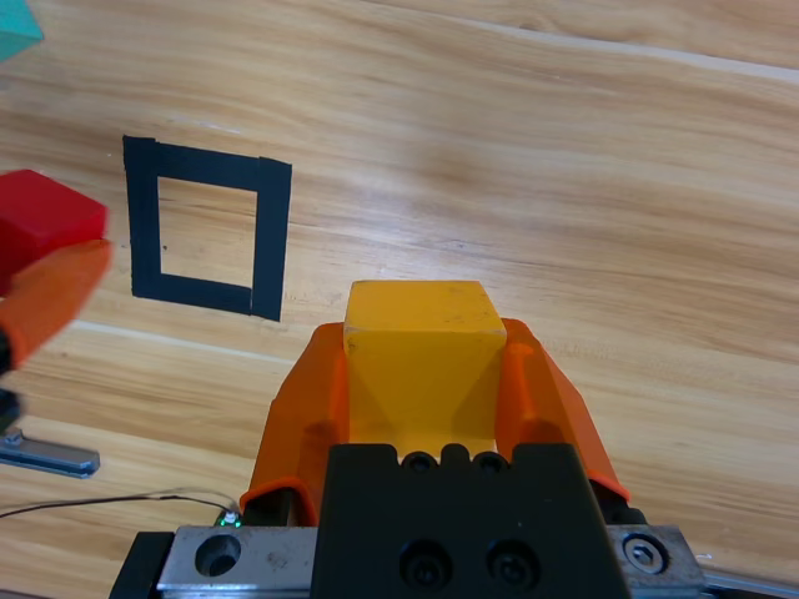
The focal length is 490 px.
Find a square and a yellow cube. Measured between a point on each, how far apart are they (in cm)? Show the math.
Square: at (209, 227), depth: about 30.3 cm
Yellow cube: at (425, 362), depth: about 12.7 cm
Offset in the image plane: about 14.1 cm
Depth offset = 30.3 - 12.7 = 17.6 cm
Straight-line distance = sqrt(offset in the image plane^2 + depth offset^2) = sqrt(14.1^2 + 17.6^2) = 22.6 cm
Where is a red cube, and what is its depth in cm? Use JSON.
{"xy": [44, 216], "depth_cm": 19.5}
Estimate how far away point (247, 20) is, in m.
0.257
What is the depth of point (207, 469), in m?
0.380
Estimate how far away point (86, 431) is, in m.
0.375
